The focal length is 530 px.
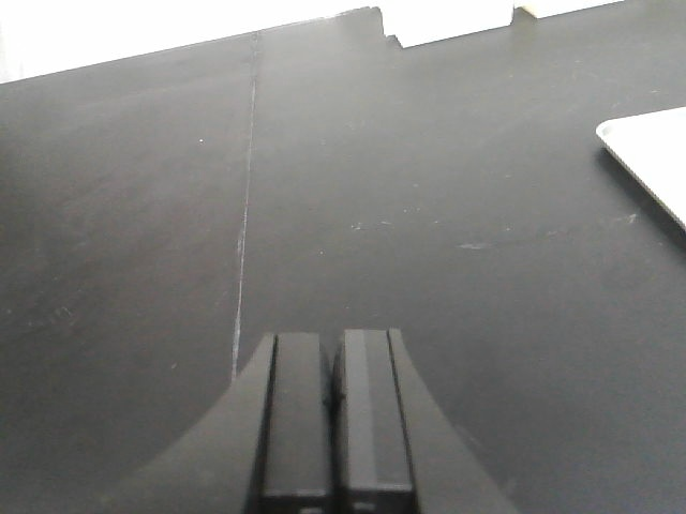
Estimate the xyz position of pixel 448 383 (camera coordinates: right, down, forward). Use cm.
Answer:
(5.6, 7.2, 25.7)

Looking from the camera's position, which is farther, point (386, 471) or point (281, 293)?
point (281, 293)

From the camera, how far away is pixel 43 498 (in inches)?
9.70

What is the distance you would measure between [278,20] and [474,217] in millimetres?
555

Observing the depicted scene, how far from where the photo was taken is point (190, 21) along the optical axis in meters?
0.769

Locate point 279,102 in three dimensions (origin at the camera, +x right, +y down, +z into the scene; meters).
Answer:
(-0.056, -0.141, 0.560)

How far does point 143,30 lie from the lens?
0.768 m

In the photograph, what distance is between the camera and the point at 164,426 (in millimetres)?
266

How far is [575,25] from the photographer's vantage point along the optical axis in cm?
57.7

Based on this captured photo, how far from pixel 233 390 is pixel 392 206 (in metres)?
0.296

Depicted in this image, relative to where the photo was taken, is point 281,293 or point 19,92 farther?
point 19,92

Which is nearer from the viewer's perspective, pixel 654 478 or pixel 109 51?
pixel 654 478

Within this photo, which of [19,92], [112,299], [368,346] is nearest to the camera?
[368,346]

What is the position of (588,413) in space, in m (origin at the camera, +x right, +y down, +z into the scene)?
(0.112, 0.078, 0.233)

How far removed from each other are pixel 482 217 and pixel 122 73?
1.896 ft

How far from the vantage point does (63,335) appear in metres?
0.331

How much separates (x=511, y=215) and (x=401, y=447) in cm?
28.9

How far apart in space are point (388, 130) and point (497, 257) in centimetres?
18.8

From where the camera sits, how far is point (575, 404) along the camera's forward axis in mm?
238

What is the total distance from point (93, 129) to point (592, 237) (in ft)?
1.692

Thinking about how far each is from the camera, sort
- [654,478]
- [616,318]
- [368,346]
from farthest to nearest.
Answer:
1. [616,318]
2. [654,478]
3. [368,346]

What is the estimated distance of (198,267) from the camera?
14.26 inches

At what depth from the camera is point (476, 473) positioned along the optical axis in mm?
72
